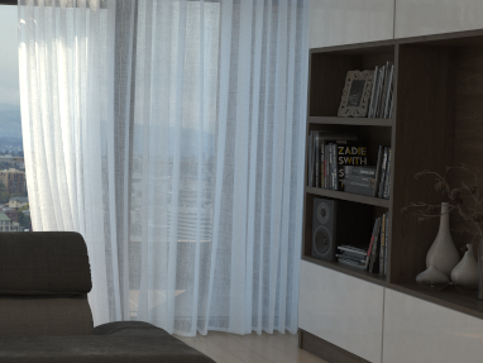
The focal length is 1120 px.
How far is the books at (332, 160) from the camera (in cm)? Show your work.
Endpoints: (319, 131), (319, 188)
Actual span ≈ 31.6 cm
Apparent span = 188 − 131 = 57 px
Distance from the camera = focal length × actual span / apparent span = 1120 × 31.6 / 57 = 620.9 cm
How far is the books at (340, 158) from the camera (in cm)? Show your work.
Endpoints: (341, 141), (341, 189)
Actual span ≈ 26.5 cm
Apparent span = 189 − 141 = 48 px
Distance from the camera = focal length × actual span / apparent span = 1120 × 26.5 / 48 = 618.3 cm
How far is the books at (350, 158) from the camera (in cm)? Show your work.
Endpoints: (345, 141), (345, 189)
Actual span ≈ 25.6 cm
Apparent span = 189 − 141 = 48 px
Distance from the camera = focal length × actual span / apparent span = 1120 × 25.6 / 48 = 597.3 cm
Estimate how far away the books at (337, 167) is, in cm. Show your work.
Endpoints: (341, 141), (341, 189)
Actual span ≈ 26.2 cm
Apparent span = 189 − 141 = 48 px
Distance from the camera = focal length × actual span / apparent span = 1120 × 26.2 / 48 = 611.3 cm
